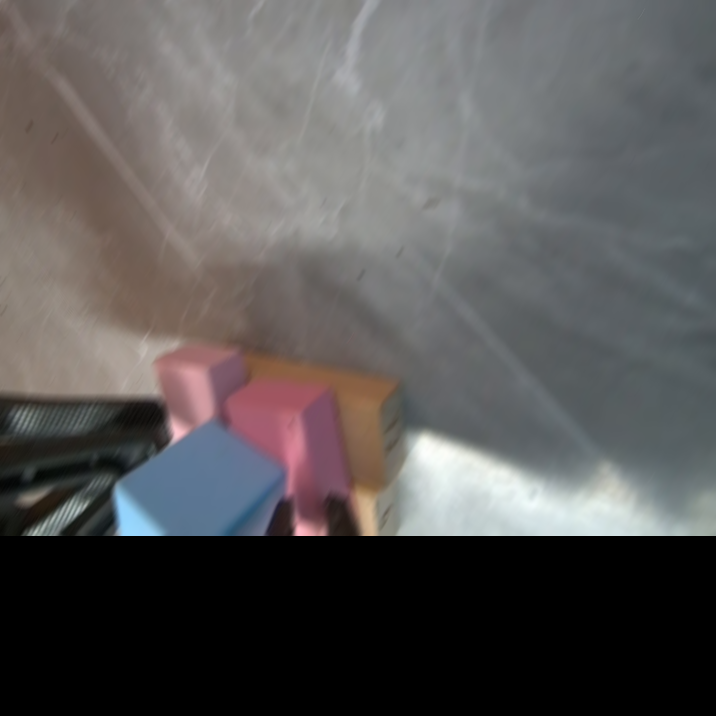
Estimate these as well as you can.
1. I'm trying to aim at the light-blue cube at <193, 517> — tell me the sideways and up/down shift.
0.025 m left, 0.012 m up
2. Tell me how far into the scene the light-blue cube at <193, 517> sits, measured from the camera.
around 0.082 m
